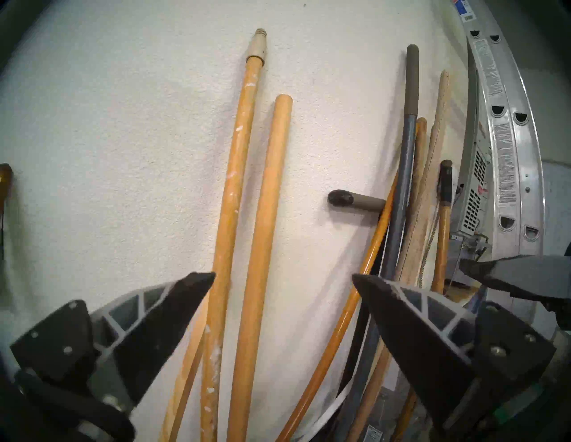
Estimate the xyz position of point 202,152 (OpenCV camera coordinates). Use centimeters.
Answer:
(-12.4, -10.2, 32.3)

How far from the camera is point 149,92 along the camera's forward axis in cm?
26.6

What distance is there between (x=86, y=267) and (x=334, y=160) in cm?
48.4

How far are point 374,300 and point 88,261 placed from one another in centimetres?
35.8

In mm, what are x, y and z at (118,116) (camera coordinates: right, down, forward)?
(-220, -138, 252)

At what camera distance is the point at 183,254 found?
0.336 meters

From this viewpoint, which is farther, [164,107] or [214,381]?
[164,107]

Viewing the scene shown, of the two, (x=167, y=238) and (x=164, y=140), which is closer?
(x=164, y=140)

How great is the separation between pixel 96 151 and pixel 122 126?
0.048 m

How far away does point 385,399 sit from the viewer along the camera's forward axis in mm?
595

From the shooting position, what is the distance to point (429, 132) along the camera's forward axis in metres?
0.648

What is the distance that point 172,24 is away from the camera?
0.837ft

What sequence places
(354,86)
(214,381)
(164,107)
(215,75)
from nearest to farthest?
(214,381)
(164,107)
(215,75)
(354,86)

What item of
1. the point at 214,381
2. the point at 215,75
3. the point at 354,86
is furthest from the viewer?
the point at 354,86

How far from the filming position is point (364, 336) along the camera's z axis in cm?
59.1

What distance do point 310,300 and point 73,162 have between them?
0.513m

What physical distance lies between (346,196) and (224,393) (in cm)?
50.6

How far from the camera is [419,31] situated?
1.835 feet

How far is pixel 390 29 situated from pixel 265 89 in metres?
0.453

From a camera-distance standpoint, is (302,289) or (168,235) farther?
(302,289)

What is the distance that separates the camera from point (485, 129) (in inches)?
43.16

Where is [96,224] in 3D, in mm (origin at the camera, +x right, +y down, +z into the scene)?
(-257, 7, 262)

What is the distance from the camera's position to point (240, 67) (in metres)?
0.324
